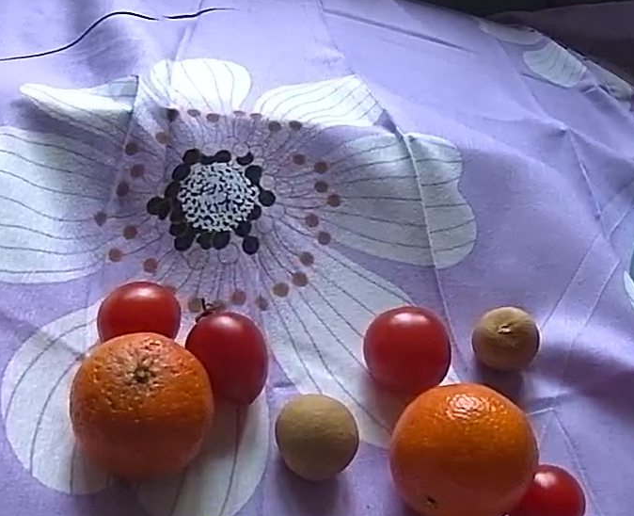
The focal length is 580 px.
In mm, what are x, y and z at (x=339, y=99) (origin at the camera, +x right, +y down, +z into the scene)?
(10, -86, 305)

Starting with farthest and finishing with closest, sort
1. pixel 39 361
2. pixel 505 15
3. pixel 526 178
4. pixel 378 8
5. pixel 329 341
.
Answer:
pixel 505 15
pixel 378 8
pixel 526 178
pixel 329 341
pixel 39 361

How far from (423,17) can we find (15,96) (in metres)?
0.37

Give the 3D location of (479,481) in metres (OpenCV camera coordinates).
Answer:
(0.044, 0.061, 0.145)

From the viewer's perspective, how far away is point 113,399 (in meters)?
0.14

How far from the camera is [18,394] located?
0.15 meters

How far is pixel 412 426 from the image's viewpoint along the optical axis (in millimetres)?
158

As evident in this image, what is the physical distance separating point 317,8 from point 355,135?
8.67 inches

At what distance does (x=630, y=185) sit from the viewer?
0.36m

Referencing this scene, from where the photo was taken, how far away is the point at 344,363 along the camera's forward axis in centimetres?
21.0

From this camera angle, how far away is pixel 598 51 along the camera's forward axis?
585 mm

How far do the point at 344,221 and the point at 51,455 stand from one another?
0.493 ft

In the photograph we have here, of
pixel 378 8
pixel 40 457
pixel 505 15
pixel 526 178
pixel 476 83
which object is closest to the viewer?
pixel 40 457

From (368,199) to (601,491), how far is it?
0.506 ft

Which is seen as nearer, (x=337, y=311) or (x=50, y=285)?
(x=50, y=285)

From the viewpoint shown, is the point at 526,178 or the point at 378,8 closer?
the point at 526,178

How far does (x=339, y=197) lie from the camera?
0.25 metres

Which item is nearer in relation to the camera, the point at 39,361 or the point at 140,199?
the point at 39,361

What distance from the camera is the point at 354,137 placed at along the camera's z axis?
0.26 meters

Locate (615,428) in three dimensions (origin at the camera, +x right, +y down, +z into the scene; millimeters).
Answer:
(117, 64, 197)

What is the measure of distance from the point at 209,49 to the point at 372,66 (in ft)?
0.37

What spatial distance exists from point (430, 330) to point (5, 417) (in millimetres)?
142

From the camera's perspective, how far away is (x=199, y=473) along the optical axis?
16.6 cm
